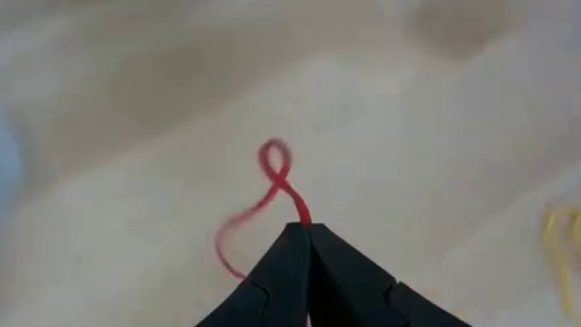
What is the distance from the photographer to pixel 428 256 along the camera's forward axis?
0.257m

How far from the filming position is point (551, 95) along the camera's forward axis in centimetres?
29.9

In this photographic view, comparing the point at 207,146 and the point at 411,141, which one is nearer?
the point at 207,146

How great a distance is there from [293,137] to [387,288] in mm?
189

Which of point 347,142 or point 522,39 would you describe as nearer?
point 347,142

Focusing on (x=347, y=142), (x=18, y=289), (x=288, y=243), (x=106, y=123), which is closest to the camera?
(x=288, y=243)

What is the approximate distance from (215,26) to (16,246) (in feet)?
0.547

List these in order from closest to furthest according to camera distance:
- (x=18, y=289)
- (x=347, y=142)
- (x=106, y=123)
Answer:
(x=18, y=289)
(x=106, y=123)
(x=347, y=142)

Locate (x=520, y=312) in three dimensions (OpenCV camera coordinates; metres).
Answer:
(0.130, 0.085, 0.259)

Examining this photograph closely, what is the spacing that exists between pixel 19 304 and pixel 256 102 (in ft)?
0.545

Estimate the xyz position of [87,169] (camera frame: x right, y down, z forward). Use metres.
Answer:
(-0.111, 0.003, 0.229)

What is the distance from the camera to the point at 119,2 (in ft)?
0.839

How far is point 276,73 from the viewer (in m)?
0.265

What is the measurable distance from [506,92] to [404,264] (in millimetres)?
132

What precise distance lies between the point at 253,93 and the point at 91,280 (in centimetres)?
13.6

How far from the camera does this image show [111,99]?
241 mm

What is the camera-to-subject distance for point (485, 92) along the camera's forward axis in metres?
0.290

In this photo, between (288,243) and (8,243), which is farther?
(8,243)

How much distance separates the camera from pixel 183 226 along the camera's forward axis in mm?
233

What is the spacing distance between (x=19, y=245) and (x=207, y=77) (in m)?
0.137

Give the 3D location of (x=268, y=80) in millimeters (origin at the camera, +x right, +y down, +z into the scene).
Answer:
(-14, -50, 263)

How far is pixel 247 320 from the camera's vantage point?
0.060 m

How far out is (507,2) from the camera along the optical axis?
31.1 centimetres
